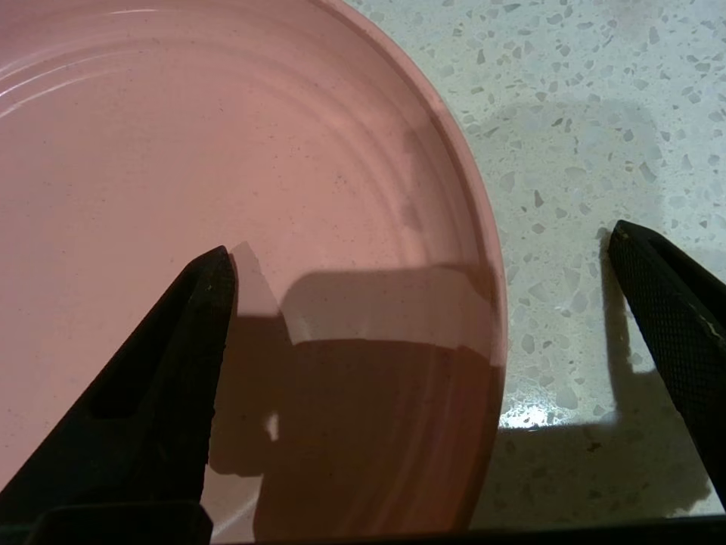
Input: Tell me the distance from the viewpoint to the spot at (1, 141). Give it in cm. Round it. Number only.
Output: 15
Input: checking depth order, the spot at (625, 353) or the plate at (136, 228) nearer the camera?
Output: spot at (625, 353)
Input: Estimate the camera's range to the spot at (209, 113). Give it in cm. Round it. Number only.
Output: 14
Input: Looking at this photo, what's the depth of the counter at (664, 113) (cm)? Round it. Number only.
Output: 12
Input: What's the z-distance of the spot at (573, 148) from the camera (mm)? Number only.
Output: 125
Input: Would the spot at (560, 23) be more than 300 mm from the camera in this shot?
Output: no
